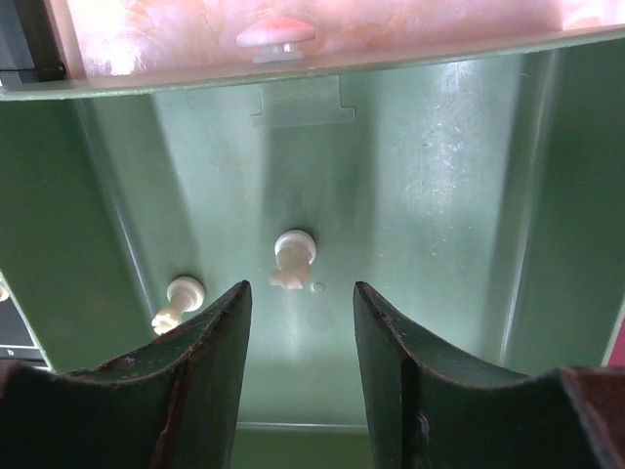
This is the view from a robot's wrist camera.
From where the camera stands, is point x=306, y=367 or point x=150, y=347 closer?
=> Point x=150, y=347 is closer.
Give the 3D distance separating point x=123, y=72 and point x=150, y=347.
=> Around 11.2 centimeters.
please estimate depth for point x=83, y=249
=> Maybe 15.2 centimeters.
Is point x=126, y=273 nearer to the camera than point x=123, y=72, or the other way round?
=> Should be point x=123, y=72.
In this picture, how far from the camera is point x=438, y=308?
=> Close to 17.6 centimeters.
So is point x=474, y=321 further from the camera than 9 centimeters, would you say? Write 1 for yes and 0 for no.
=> 1
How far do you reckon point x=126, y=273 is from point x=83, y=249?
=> It's about 2.9 centimeters.
